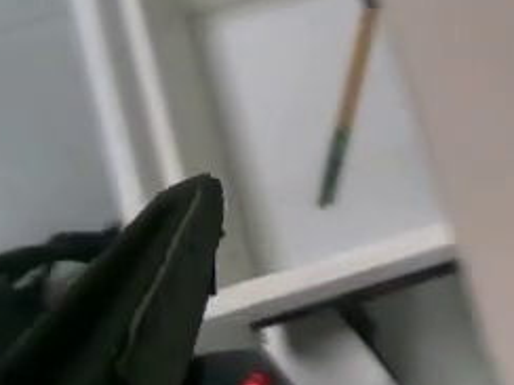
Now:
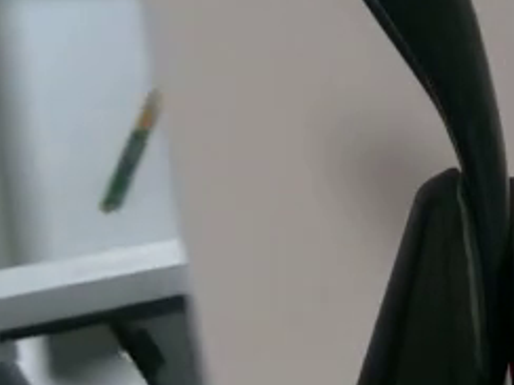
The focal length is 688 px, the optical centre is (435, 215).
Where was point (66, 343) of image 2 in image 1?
[300, 326]
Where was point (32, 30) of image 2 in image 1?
[240, 51]
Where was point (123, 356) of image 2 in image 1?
[349, 331]
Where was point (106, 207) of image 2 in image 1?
[322, 204]
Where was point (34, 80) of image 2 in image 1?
[248, 97]
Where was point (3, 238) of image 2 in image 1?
[245, 243]
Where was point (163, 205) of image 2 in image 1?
[373, 197]
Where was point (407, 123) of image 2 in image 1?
out of view
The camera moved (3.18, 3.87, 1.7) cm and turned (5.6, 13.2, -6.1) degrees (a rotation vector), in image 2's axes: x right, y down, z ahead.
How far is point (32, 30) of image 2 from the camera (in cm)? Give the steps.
In image 1: (240, 51)
Lens distortion: small
With the camera's turn undone = (240, 51) rotated by (-5.6, -13.2, 6.1) degrees = (77, 79)
Parallax in y = 79 - 30 = 49 px
Pixels from centre = 79 - 215 = -136 px
Depth = (focal length · move down - pixels from centre · move ahead) / parallax = (688 · 3.87 - (-136) · 1.7) / 49 = (2662.56 - (-231.2)) / 49 = 2893.76 / 49 = 59.1 cm
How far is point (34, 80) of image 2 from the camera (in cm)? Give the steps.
In image 1: (248, 97)
Lens distortion: small
With the camera's turn undone = (248, 97) rotated by (-5.6, -13.2, 6.1) degrees = (79, 128)
Parallax in y = 128 - 80 = 48 px
Pixels from centre = 128 - 215 = -87 px
Depth = (focal length · move down - pixels from centre · move ahead) / parallax = (688 · 3.87 - (-87) · 1.7) / 48 = (2662.56 - (-147.9)) / 48 = 2810.46 / 48 = 58.6 cm
